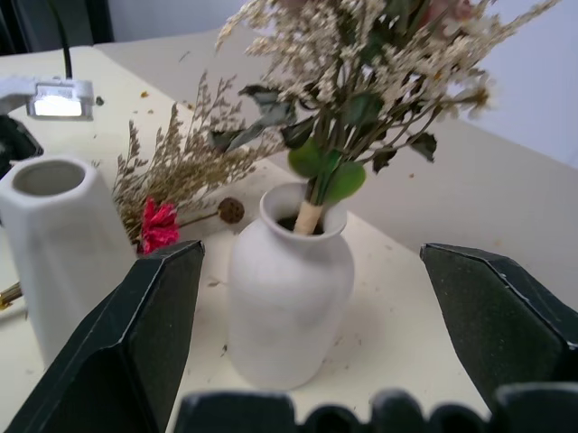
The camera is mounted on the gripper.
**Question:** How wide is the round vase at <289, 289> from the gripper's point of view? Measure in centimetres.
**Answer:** 7.7 centimetres

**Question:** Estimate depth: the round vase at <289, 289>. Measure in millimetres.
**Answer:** 201 millimetres

